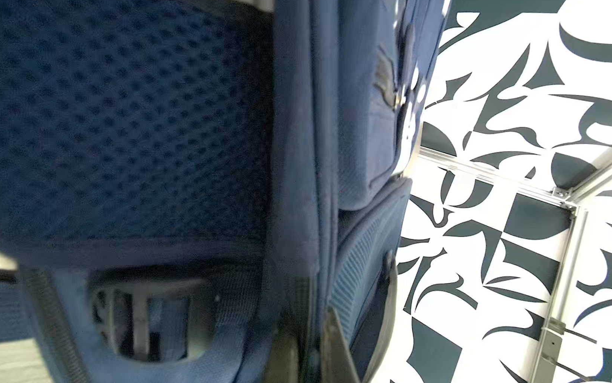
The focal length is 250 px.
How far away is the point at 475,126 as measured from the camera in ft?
2.268

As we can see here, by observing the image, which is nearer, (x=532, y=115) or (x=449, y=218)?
(x=532, y=115)

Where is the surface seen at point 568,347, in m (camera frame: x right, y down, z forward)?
(0.622, 0.346, 0.618)

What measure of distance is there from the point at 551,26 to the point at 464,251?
55.5 centimetres

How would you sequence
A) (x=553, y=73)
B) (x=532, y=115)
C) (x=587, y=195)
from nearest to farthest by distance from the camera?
(x=553, y=73), (x=532, y=115), (x=587, y=195)

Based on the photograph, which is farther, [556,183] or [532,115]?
[556,183]

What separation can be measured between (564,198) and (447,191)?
28.4cm

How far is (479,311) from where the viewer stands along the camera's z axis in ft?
2.324

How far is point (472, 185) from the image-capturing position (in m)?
0.825

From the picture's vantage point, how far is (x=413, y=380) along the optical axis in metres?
0.702

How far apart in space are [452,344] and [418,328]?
0.084 m

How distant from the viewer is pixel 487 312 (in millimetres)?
702

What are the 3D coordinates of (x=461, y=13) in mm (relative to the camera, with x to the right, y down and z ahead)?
(300, -321, 474)

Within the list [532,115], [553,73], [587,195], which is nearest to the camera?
[553,73]

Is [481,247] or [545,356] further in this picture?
[481,247]

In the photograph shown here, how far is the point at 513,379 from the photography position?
0.641 m

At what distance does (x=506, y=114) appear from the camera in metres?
0.614

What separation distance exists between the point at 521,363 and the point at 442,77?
2.266 ft

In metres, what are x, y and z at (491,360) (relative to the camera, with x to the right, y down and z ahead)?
(0.474, 0.403, 0.666)

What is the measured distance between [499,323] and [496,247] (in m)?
0.191

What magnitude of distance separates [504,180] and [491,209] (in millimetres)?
95

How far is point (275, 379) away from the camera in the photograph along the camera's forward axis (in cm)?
6.3

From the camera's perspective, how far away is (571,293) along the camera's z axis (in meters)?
0.647
